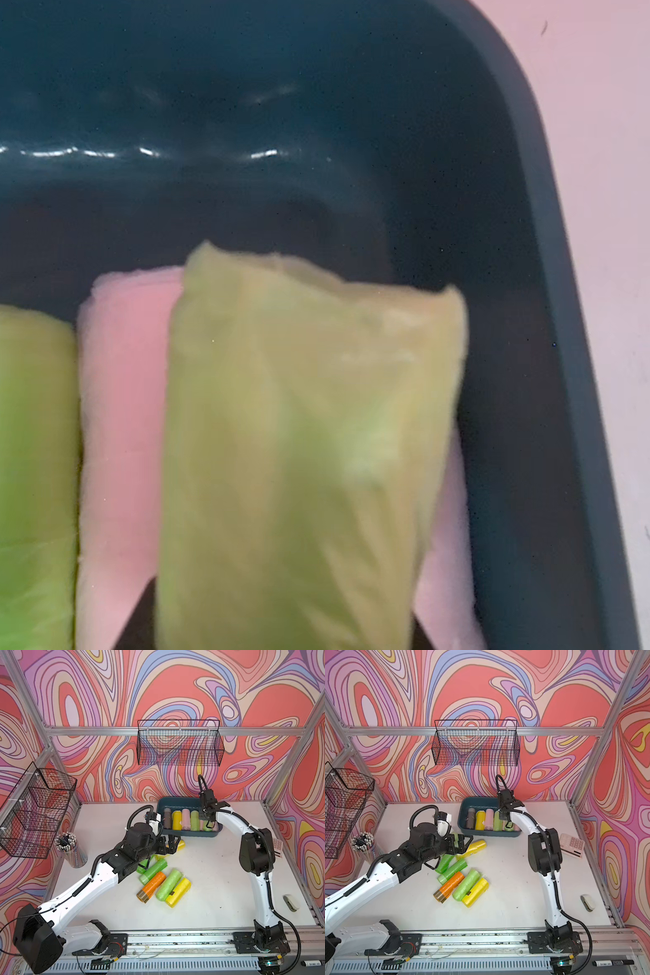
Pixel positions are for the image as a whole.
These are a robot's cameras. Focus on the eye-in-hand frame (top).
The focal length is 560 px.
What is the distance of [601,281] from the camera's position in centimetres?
21.8

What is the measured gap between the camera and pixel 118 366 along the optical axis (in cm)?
13.2

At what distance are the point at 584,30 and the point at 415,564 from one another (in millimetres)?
233

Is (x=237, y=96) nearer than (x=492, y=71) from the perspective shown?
No

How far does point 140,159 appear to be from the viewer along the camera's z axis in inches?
6.92

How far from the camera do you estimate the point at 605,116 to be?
0.757 ft

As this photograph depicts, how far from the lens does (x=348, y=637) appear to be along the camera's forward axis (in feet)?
0.237

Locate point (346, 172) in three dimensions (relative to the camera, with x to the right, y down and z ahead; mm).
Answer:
(6, -48, 187)

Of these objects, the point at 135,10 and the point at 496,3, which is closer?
the point at 135,10

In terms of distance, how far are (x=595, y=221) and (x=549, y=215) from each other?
0.098 metres

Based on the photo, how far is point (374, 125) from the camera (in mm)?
170

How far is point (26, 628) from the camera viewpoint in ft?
0.410

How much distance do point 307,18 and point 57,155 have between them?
0.089 metres

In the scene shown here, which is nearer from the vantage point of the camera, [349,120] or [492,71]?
[492,71]

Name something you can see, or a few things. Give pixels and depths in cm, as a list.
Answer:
- pink roll (122,448): 13.0 cm
- storage box (12,52): 13.5 cm

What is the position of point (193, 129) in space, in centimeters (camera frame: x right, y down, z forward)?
(-4.2, -5.8, 16.9)

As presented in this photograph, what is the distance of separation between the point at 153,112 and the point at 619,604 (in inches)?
6.33

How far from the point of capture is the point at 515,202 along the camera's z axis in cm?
14.0
